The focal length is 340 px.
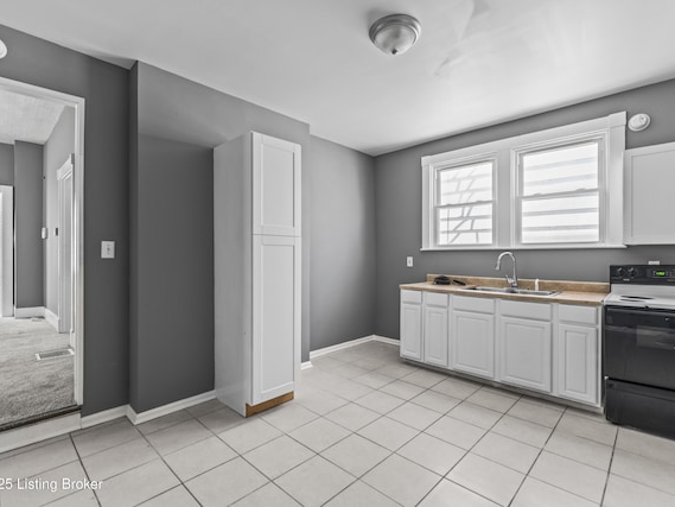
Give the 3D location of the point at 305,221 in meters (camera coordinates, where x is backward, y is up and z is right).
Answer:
(-3.77, 0.36, -0.35)

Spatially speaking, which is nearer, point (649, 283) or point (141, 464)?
point (141, 464)

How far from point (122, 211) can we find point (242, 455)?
195cm

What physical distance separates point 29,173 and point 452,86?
6.33 meters

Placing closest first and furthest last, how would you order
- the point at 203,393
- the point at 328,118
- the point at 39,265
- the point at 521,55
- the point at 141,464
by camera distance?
the point at 141,464
the point at 521,55
the point at 203,393
the point at 328,118
the point at 39,265

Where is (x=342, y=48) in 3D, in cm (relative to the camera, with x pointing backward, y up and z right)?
(-234, 142, 4)

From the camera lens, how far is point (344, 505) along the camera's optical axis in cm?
165

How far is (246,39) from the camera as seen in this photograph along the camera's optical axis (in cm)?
228

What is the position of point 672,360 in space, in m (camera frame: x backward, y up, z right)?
(-2.17, -0.71, 2.23)

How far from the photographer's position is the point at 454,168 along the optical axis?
4.05m

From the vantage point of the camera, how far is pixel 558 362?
2645 mm

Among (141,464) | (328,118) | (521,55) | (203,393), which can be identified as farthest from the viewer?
(328,118)

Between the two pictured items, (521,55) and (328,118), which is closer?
(521,55)

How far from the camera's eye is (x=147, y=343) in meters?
2.55

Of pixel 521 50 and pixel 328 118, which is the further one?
pixel 328 118

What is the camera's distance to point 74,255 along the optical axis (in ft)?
8.15

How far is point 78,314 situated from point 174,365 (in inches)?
29.4

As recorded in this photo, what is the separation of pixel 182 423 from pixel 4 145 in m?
5.67

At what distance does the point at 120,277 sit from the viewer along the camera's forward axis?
2.60 meters

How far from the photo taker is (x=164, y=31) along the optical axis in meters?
2.21

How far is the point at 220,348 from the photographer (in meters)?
2.86

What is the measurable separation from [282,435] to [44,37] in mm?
3075

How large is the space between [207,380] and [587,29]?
3.72 metres
